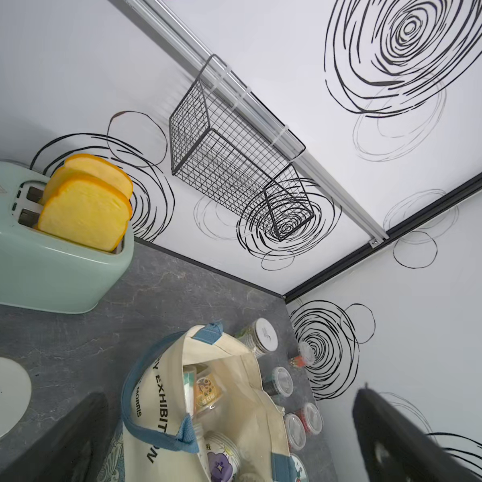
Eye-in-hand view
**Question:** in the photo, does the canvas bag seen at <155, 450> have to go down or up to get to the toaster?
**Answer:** up

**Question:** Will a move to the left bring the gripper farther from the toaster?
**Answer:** no

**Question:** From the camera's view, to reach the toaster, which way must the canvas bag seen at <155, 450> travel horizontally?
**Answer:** left

